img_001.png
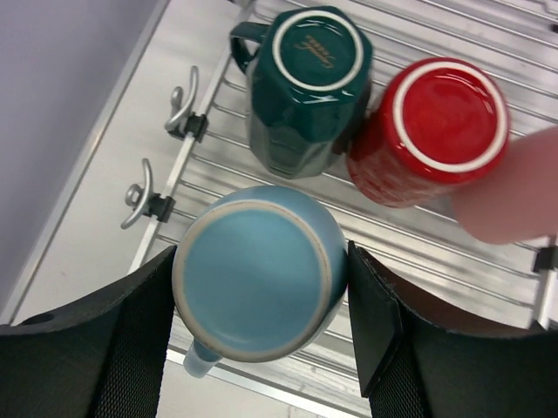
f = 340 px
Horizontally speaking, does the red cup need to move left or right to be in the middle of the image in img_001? Left
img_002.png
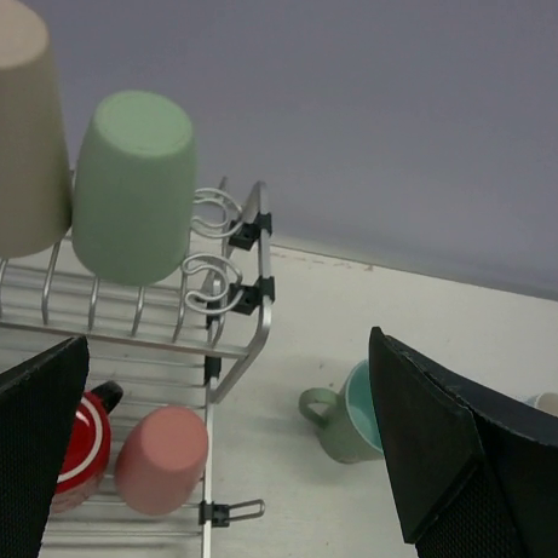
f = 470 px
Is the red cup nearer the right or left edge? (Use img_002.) Left
